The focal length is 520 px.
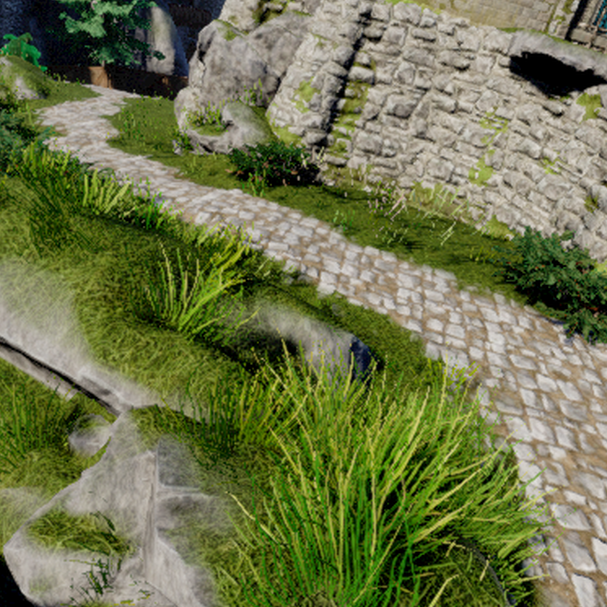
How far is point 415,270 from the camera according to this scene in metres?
9.50

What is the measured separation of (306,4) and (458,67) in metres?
5.44

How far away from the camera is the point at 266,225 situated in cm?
963

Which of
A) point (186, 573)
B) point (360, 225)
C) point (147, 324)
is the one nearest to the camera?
point (186, 573)

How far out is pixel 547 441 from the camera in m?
6.23

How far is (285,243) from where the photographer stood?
906 centimetres

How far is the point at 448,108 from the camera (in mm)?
13305

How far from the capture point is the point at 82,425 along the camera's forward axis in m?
4.70

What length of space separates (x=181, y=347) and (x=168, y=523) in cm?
158

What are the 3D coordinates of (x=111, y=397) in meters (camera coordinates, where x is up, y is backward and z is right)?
(-0.76, -4.15, -1.53)

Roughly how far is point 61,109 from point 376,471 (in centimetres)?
1805

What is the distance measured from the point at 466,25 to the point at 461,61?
34.7 inches

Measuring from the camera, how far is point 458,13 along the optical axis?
518 inches

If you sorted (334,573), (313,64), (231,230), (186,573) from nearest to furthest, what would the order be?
(334,573) < (186,573) < (231,230) < (313,64)

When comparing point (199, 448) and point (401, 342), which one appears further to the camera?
point (401, 342)

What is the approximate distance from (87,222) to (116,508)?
271 cm

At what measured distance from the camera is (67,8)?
98.3 feet

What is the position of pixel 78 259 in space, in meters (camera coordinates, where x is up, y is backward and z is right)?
(0.40, -4.90, -2.09)

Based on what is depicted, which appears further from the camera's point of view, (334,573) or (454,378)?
(454,378)

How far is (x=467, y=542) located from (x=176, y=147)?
14666 millimetres

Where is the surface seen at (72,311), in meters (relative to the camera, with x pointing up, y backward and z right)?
(-0.08, -4.50, -1.98)

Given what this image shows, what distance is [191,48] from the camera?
42.3m
